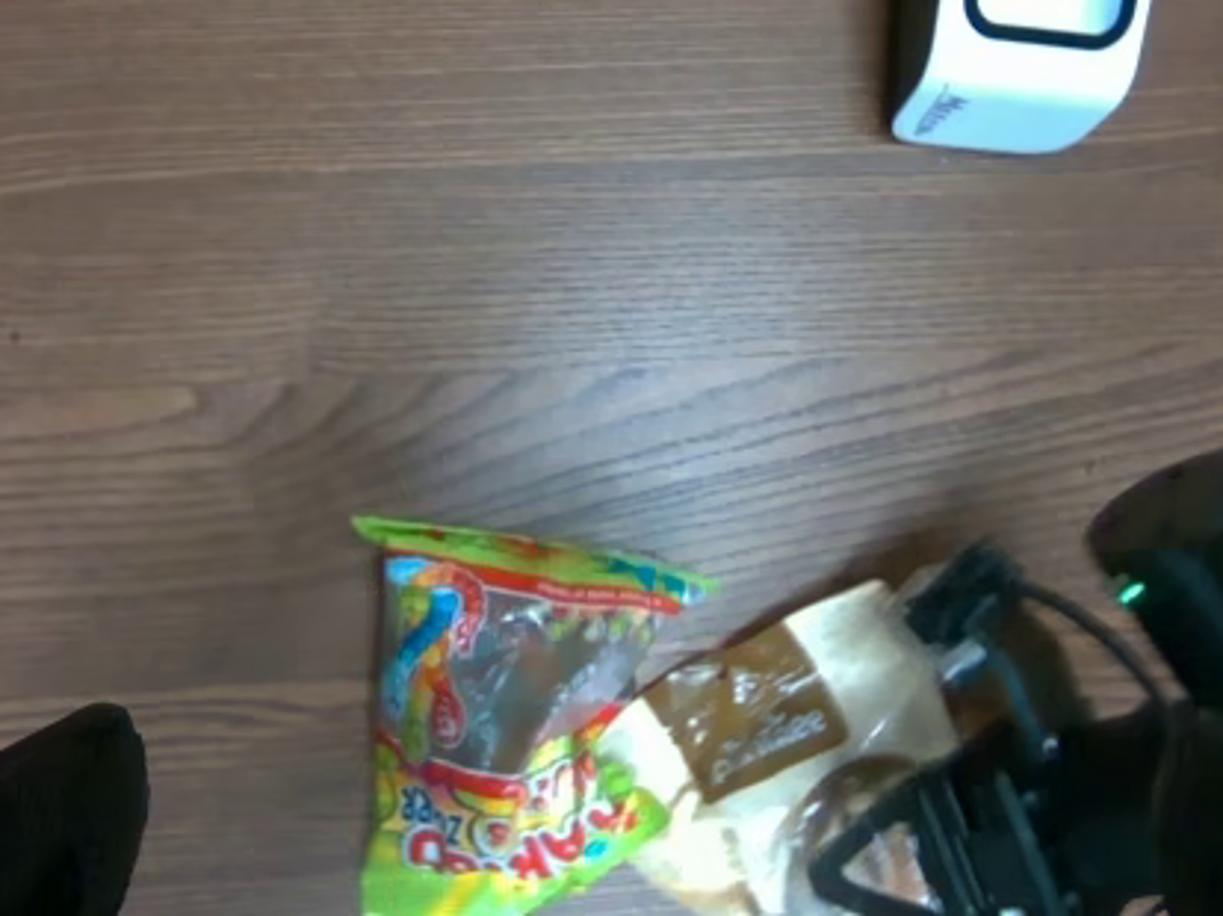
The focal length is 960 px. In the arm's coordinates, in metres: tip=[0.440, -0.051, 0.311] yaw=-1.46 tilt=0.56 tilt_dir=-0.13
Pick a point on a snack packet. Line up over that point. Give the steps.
Snack packet: at (524, 616)
Where the gripper would land: (526, 566)
Offset right in the picture ~ 0.000 m
Offset up in the picture ~ -0.018 m
Picture right, in the arm's axes = (cos(yaw), sin(yaw)) = (cos(-1.46), sin(-1.46)) = (0.111, -0.994)
Picture up, in the arm's axes = (-sin(yaw), cos(yaw)) = (0.994, 0.111)
Move = offset right * picture right + offset up * picture up = 0.000 * (0.111, -0.994) + (-0.018) * (0.994, 0.111) = (-0.018, -0.002) m
Goal = tip + move = (0.440, -0.051) + (-0.018, -0.002) = (0.422, -0.053) m
Distance to move = sqrt((-0.018)**2 + (-0.002)**2) = 0.018 m
Lined up to begin with (within 0.02 m)? 0.018 < 0.02, so yes
